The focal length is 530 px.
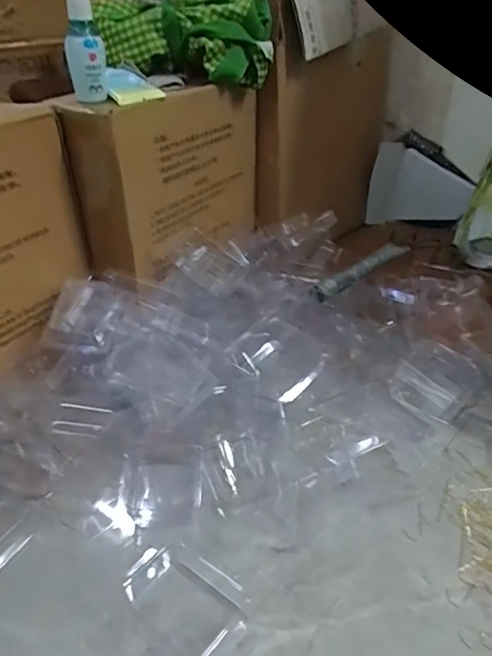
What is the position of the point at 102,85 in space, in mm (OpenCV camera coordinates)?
(-154, -259, 570)

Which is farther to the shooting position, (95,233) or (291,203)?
(291,203)

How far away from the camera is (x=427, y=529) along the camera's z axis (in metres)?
0.422

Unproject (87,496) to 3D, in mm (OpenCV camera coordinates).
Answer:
(-136, 145, 448)

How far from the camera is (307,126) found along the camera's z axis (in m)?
0.786

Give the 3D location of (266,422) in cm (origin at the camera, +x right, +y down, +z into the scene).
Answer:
(2.0, 9.4, 51.7)

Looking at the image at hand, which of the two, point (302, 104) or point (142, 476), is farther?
point (302, 104)

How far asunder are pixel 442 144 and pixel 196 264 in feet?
1.840

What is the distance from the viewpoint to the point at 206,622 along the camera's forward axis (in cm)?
36.0

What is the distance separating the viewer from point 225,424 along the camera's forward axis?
1.676 ft

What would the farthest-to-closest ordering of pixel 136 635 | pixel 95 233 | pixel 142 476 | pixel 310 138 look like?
pixel 310 138 → pixel 95 233 → pixel 142 476 → pixel 136 635

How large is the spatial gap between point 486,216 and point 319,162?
26.4 cm

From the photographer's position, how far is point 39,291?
0.586m

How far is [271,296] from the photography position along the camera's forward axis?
2.230 ft

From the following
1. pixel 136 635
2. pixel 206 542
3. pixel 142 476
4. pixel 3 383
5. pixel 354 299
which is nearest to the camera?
pixel 136 635

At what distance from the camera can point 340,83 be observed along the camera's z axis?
0.811m

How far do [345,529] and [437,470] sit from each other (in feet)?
0.356

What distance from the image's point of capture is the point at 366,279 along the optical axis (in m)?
0.726

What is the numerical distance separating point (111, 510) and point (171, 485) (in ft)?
0.185

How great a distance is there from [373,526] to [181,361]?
10.60 inches

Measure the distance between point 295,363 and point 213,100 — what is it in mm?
362

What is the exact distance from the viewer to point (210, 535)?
425 mm

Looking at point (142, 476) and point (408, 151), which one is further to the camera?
point (408, 151)
